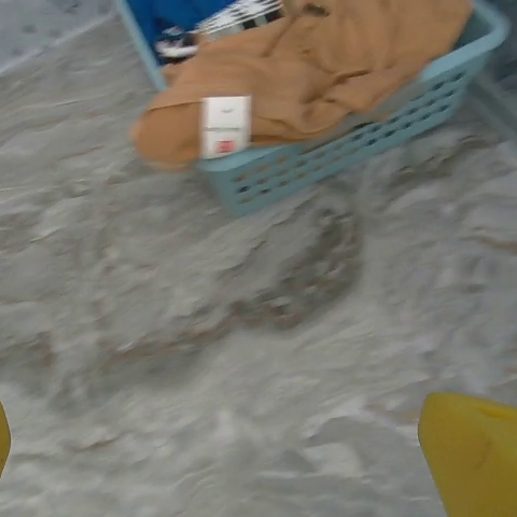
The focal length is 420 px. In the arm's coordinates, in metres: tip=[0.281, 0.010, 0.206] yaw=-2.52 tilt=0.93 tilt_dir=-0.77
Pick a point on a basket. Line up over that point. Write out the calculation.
Basket: pixel (348, 145)
Going straight down, the gripper lands at: (286, 450)
Gap right in the image ~ 0.066 m
Gap up in the image ~ 0.197 m
Image right, in the arm's axes = (cos(yaw), sin(yaw)) = (cos(-2.52), sin(-2.52)) = (-0.813, -0.582)
Image up, in the arm's axes = (-sin(yaw), cos(yaw)) = (0.582, -0.813)
Move = gap right * image right + gap up * image up = 0.066 * (-0.813, -0.582) + 0.197 * (0.582, -0.813) = (0.061, -0.199) m
Goal = tip + move = (0.281, 0.010) + (0.061, -0.199) = (0.342, -0.189) m
Distance to move = sqrt(0.061**2 + (-0.199)**2) = 0.208 m
Lined up already (within 0.02 m)? 0.208 >= 0.02, so no
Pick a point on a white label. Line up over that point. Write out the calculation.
White label: pixel (225, 126)
Going straight down, the gripper lands at: (286, 450)
Gap right in the image ~ -0.010 m
Gap up in the image ~ 0.167 m
Image right, in the arm's axes = (cos(yaw), sin(yaw)) = (cos(-2.52), sin(-2.52)) = (-0.813, -0.582)
Image up, in the arm's axes = (-sin(yaw), cos(yaw)) = (0.582, -0.813)
Move = gap right * image right + gap up * image up = -0.010 * (-0.813, -0.582) + 0.167 * (0.582, -0.813) = (0.105, -0.130) m
Goal = tip + move = (0.281, 0.010) + (0.105, -0.130) = (0.386, -0.120) m
Distance to move = sqrt(0.105**2 + (-0.130)**2) = 0.167 m
Lined up already (within 0.02 m)? 0.167 >= 0.02, so no
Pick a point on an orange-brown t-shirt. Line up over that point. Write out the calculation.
Orange-brown t-shirt: pixel (316, 75)
Going straight down, the gripper lands at: (286, 450)
Gap right in the image ~ 0.047 m
Gap up in the image ~ 0.204 m
Image right, in the arm's axes = (cos(yaw), sin(yaw)) = (cos(-2.52), sin(-2.52)) = (-0.813, -0.582)
Image up, in the arm's axes = (-sin(yaw), cos(yaw)) = (0.582, -0.813)
Move = gap right * image right + gap up * image up = 0.047 * (-0.813, -0.582) + 0.204 * (0.582, -0.813) = (0.081, -0.193) m
Goal = tip + move = (0.281, 0.010) + (0.081, -0.193) = (0.362, -0.183) m
Distance to move = sqrt(0.081**2 + (-0.193)**2) = 0.209 m
Lined up already (within 0.02 m)? 0.209 >= 0.02, so no
